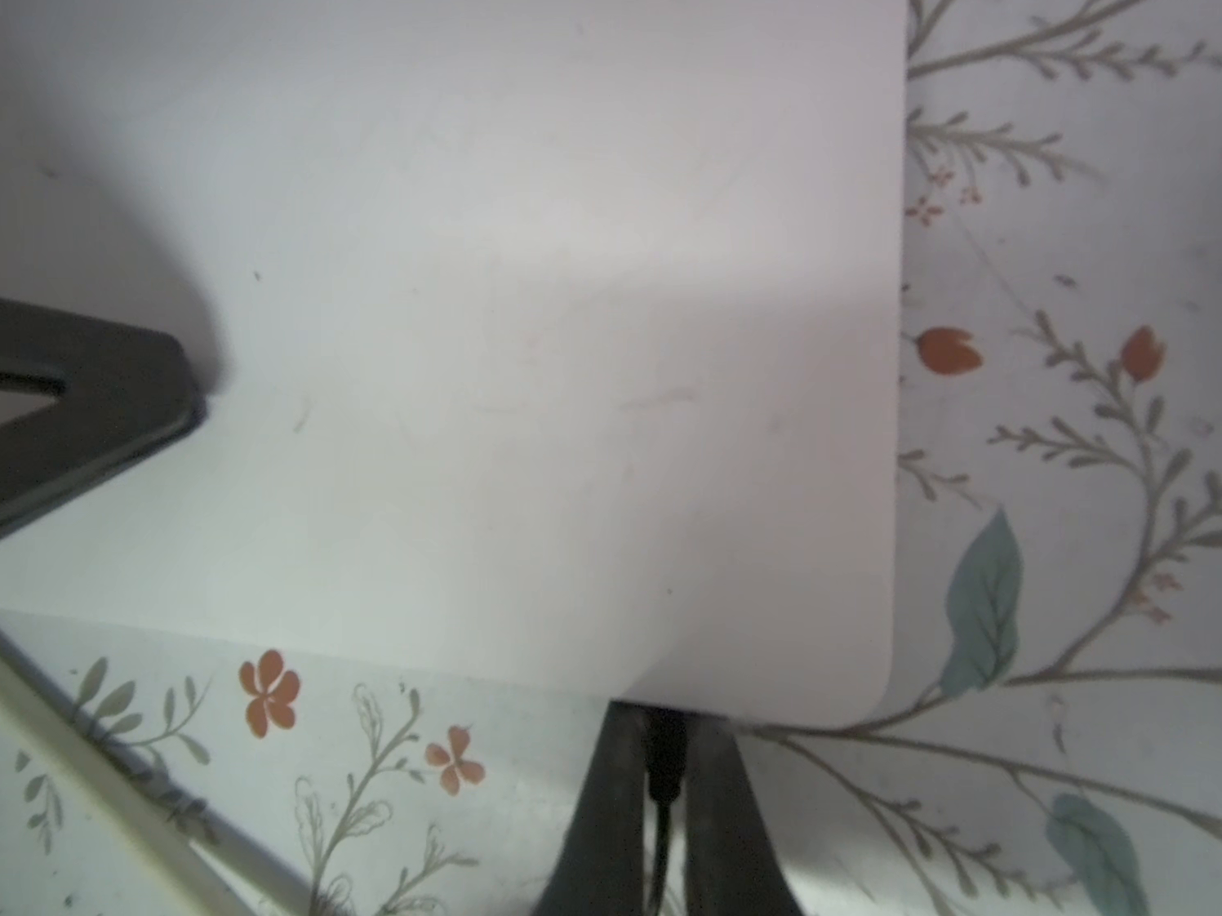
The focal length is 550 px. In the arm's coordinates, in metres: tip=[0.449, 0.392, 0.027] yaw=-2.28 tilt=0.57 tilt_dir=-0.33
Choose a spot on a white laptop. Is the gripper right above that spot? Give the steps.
White laptop: pixel (491, 194)
Where the gripper would land: (672, 724)
Gap right in the picture: about -0.027 m
Gap up in the picture: about 0.084 m
Picture right, in the arm's axes = (cos(yaw), sin(yaw)) = (cos(-2.28), sin(-2.28)) = (-0.651, -0.759)
Picture up, in the arm's axes = (-sin(yaw), cos(yaw)) = (0.759, -0.651)
Move = gap right * picture right + gap up * picture up = -0.027 * (-0.651, -0.759) + 0.084 * (0.759, -0.651) = (0.081, -0.034) m
Target = tip + move = (0.449, 0.392) + (0.081, -0.034) = (0.530, 0.358) m
Distance to move = sqrt(0.081^2 + (-0.034)^2) = 0.088 m
Lined up (within 0.02 m)? 0.088 >= 0.02, so no
